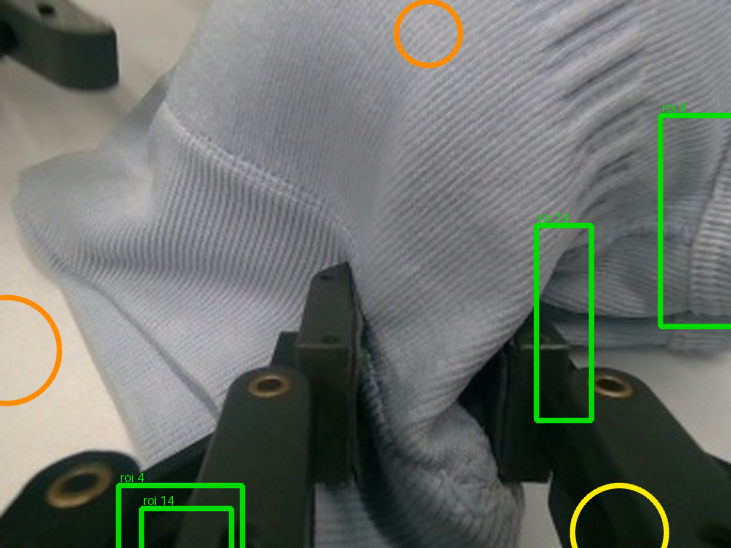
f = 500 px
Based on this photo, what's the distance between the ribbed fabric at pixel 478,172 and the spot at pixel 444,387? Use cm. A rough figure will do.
Around 3 centimetres
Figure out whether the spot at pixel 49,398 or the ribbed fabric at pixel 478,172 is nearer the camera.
The ribbed fabric at pixel 478,172
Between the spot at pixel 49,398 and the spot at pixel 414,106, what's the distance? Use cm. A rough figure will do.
Around 11 centimetres
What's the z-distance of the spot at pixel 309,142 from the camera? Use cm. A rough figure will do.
Around 9 centimetres
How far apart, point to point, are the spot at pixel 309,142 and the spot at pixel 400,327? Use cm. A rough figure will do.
Around 4 centimetres
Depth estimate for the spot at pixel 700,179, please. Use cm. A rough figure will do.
Around 8 centimetres
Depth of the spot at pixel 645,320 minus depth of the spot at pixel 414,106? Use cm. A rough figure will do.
Around 2 centimetres
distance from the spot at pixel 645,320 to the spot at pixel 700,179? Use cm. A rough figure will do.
Around 3 centimetres
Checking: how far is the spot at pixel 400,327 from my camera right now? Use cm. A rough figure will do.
Around 8 centimetres
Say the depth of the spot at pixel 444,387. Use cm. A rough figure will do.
Around 7 centimetres
